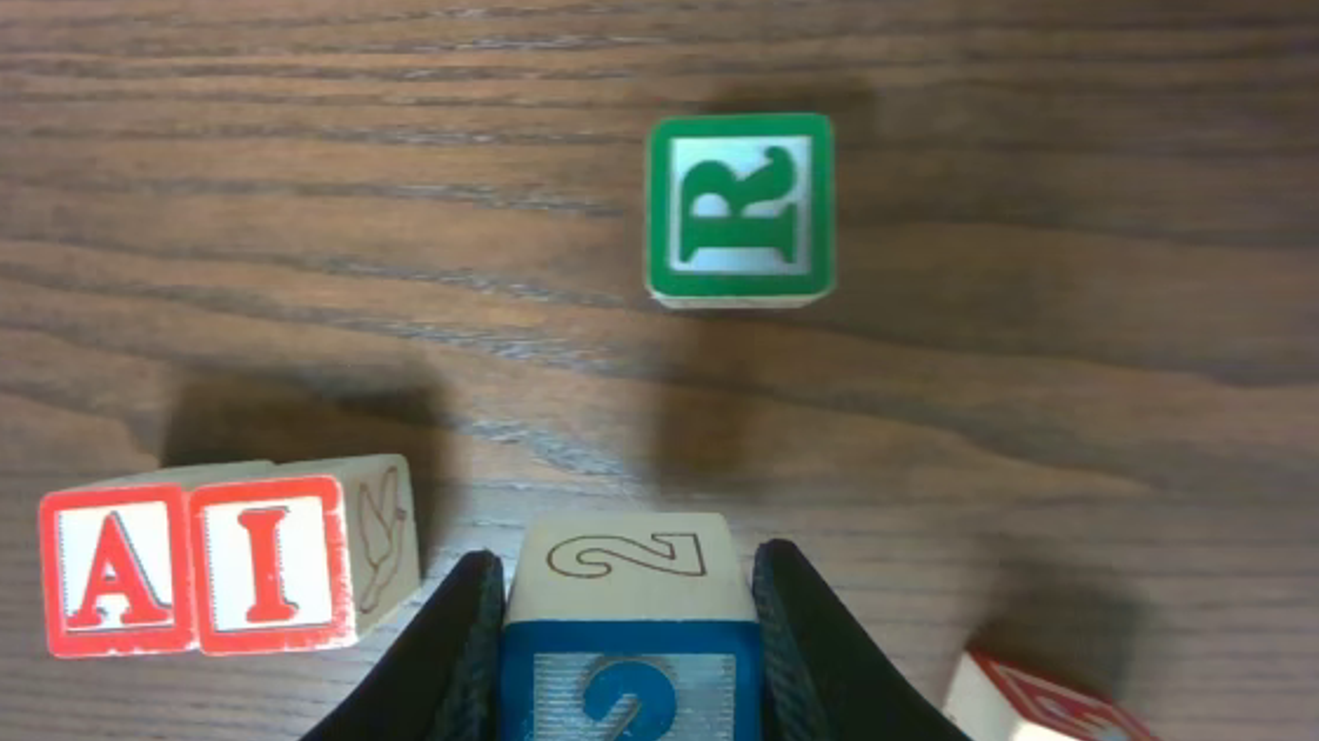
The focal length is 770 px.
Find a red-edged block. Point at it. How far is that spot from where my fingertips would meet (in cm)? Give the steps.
Where the fingertips would meet: at (614, 609), depth: about 9.5 cm
Red-edged block: at (114, 542), depth: about 13.7 cm
Forward = object depth - fingertip depth = 13.7 - 9.5 = 4.2 cm
Right of the fingertips: about -9.1 cm
Down from the fingertips: about 0.4 cm
Straight-line distance = sqrt(forward^2 + right^2 + down^2) = sqrt(4.2^2 + (-9.1)^2 + 0.4^2) = 10.0 cm
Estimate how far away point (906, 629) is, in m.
0.148
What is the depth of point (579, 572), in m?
0.089
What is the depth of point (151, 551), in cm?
13.6
